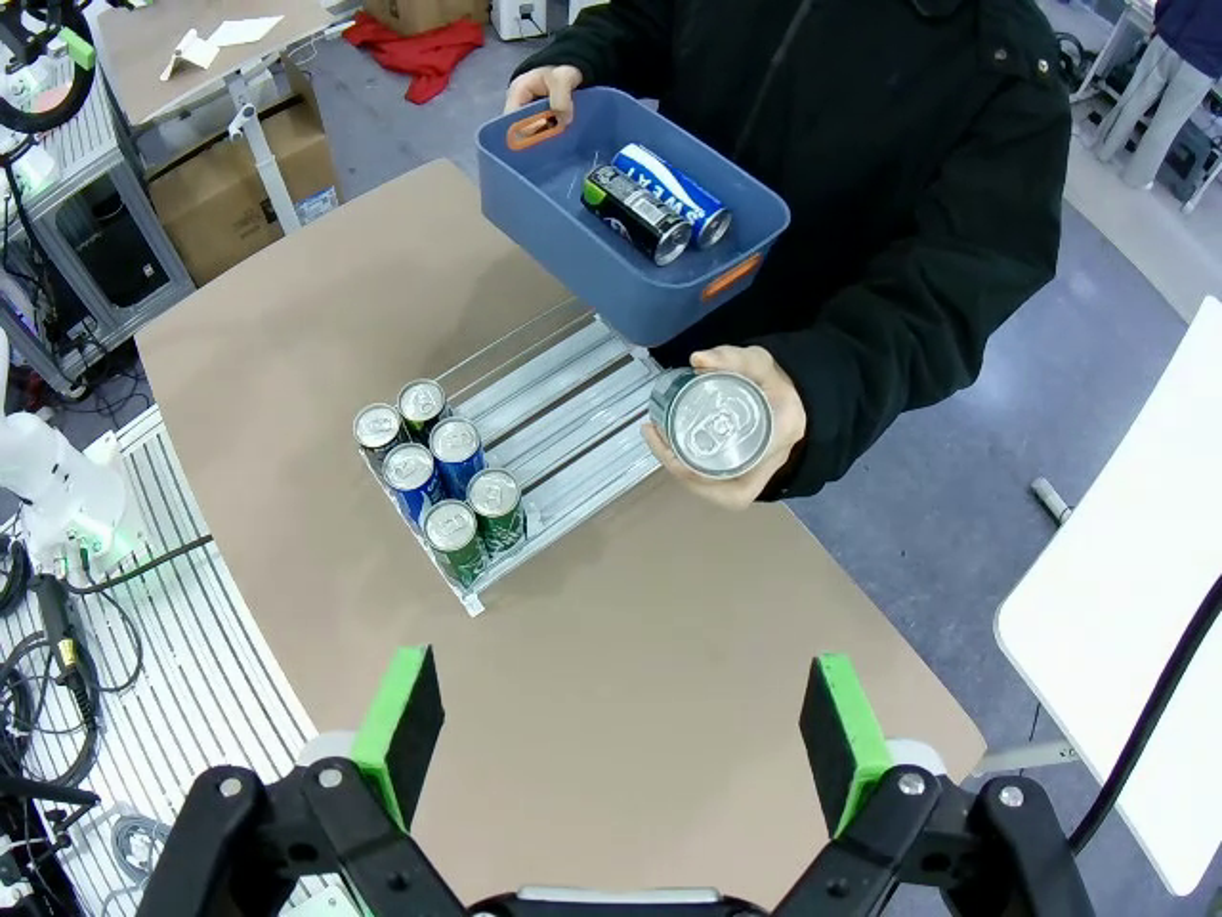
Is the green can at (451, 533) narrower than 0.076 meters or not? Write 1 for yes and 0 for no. 1
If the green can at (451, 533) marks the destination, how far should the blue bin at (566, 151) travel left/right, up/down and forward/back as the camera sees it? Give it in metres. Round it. 0.10 meters to the left, 0.41 meters down, 0.06 meters back
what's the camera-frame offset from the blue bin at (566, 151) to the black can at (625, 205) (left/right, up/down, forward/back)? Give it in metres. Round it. 0.06 meters to the right, 0.09 meters down, 0.07 meters back
